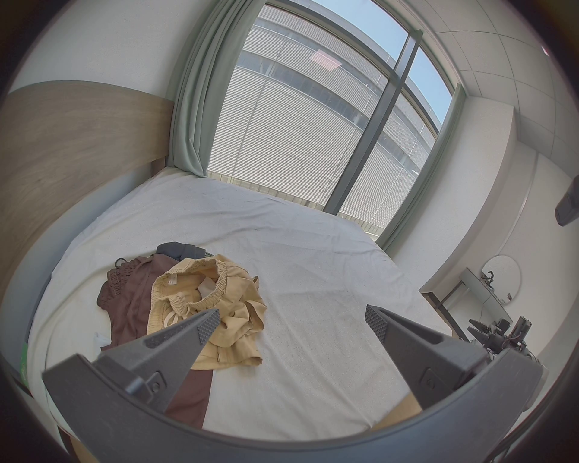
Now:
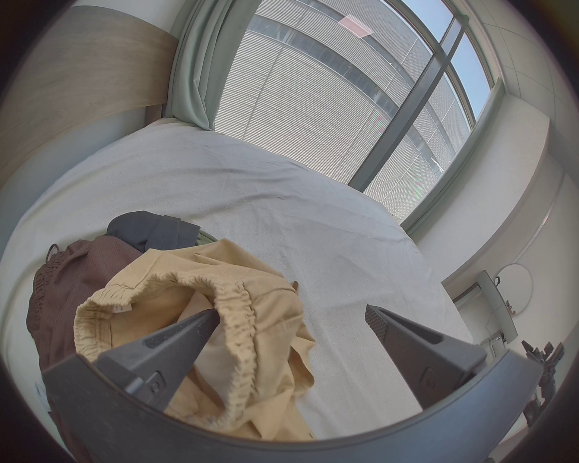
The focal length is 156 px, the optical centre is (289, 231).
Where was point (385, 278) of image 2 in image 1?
[336, 279]
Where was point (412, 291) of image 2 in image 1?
[367, 289]
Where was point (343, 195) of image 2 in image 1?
[312, 220]
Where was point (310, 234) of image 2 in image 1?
[275, 252]
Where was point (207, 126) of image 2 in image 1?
[202, 174]
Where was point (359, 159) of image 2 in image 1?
[329, 187]
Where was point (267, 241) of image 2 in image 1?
[245, 257]
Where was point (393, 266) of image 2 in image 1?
[349, 272]
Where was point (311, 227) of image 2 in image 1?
[276, 247]
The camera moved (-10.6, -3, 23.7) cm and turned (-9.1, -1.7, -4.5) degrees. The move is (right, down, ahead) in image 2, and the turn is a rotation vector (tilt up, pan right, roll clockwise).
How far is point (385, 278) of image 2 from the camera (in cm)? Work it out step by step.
Match in image 1: (336, 279)
Lens distortion: too large to triangulate
Depth ≈ 47.7 cm
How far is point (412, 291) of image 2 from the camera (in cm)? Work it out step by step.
Match in image 1: (367, 289)
Lens distortion: too large to triangulate
Depth ≈ 50.7 cm
